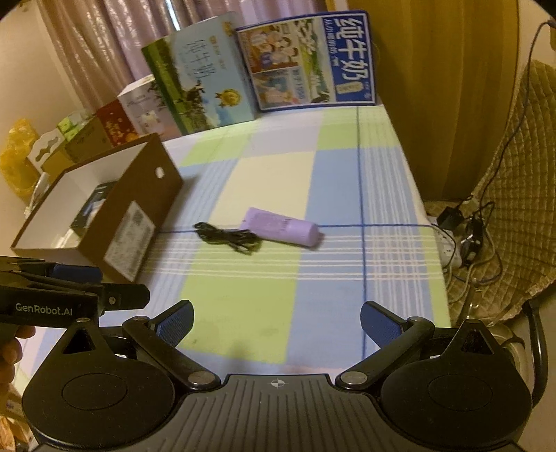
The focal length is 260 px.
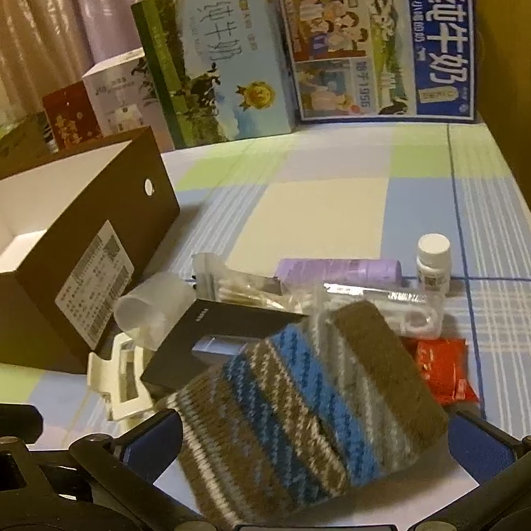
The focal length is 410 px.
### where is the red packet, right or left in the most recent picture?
right

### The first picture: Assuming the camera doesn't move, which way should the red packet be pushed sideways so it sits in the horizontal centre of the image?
right

